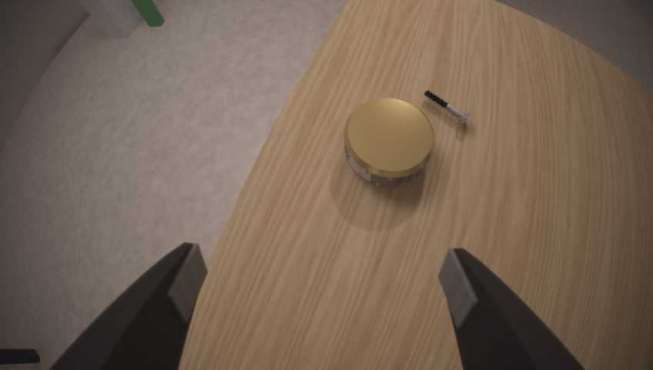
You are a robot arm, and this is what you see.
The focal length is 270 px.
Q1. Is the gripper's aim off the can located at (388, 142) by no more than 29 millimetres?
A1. No.

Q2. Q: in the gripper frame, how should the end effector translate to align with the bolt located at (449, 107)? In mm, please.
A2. 133 millimetres to the right / 14 millimetres up.

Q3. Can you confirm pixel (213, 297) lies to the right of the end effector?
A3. No.

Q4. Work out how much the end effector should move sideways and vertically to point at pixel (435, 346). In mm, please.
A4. 98 millimetres to the right / 155 millimetres down.

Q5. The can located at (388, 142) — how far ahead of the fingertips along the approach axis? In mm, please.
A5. Roughly 156 millimetres.

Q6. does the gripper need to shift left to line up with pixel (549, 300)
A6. No.

